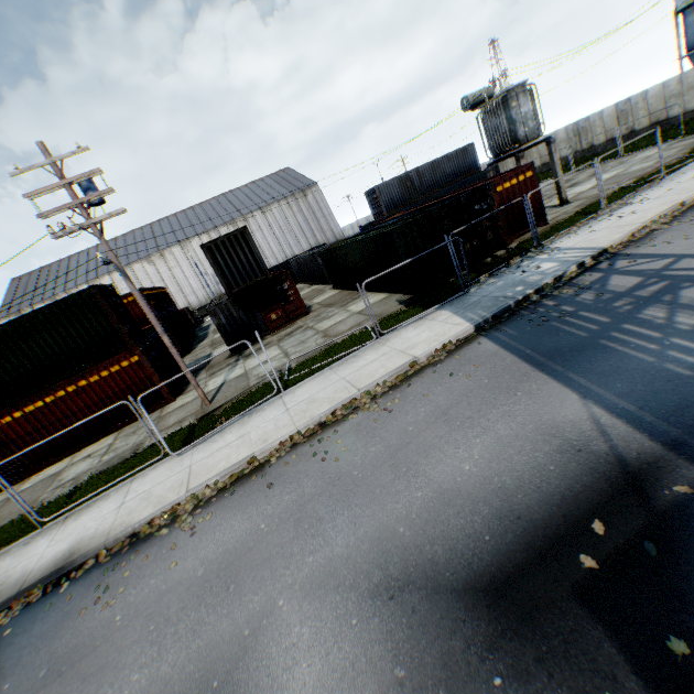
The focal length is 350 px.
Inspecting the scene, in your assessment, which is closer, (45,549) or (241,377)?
(45,549)

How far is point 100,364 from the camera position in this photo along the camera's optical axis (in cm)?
1535

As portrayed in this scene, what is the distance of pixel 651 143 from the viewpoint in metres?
25.8

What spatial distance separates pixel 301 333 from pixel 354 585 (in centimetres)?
1439

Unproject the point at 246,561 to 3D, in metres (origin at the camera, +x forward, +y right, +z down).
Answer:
(5.85, -1.67, 3.55)

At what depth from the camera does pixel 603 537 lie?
154 inches

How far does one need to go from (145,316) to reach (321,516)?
83.5 feet

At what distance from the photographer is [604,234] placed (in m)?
12.4

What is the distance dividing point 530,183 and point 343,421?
49.0 ft

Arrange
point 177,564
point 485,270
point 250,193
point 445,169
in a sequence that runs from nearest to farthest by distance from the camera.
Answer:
point 177,564, point 485,270, point 445,169, point 250,193

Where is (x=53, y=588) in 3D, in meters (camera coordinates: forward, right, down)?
(7.46, -6.19, 5.10)

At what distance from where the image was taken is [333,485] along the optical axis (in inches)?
262

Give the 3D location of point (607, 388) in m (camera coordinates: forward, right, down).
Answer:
(5.92, 4.39, 0.70)

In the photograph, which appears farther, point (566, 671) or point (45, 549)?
point (45, 549)

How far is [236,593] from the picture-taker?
5.34m

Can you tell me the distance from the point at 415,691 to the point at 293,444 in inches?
225

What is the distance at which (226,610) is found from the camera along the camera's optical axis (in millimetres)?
5137

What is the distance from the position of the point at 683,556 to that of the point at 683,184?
16462mm

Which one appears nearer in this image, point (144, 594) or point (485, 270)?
point (144, 594)

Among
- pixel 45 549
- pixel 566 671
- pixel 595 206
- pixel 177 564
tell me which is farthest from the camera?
pixel 595 206

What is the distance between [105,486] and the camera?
10874 millimetres

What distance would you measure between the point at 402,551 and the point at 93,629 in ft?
18.0

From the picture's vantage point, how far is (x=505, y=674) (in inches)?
127
